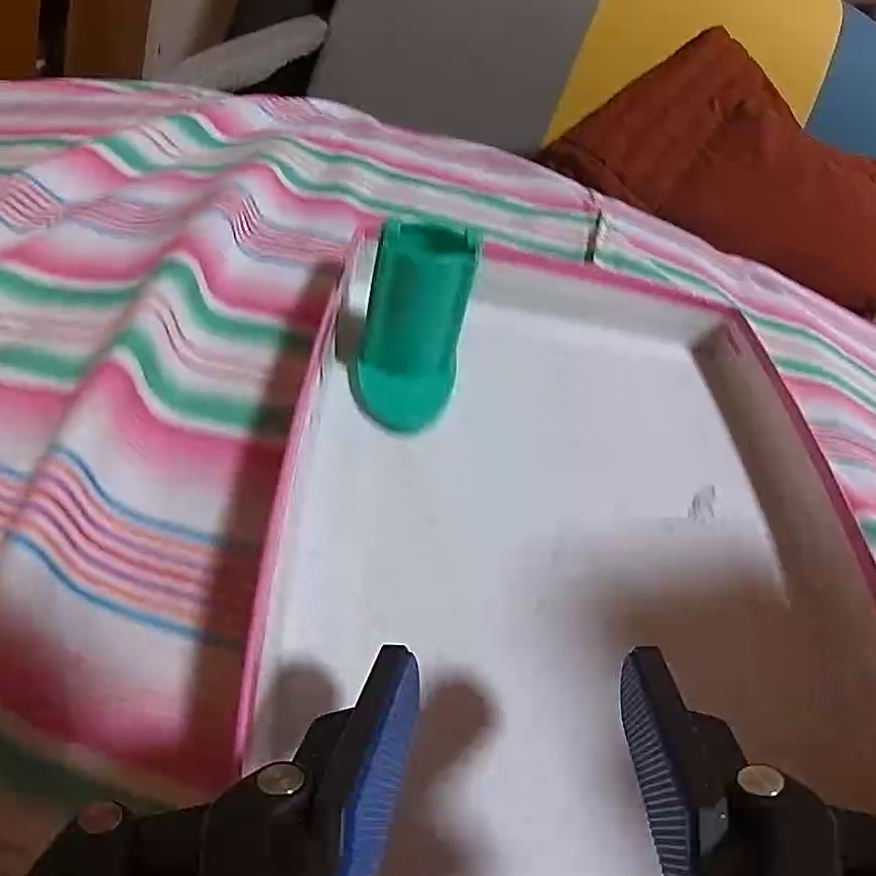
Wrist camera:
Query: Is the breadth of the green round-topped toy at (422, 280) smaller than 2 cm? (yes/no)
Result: No.
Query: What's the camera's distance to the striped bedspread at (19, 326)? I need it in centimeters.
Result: Estimated at 18 cm.
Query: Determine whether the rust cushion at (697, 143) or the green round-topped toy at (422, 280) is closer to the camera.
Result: Pretty sure it's the green round-topped toy.
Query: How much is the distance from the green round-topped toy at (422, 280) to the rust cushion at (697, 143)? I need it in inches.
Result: ~17 in
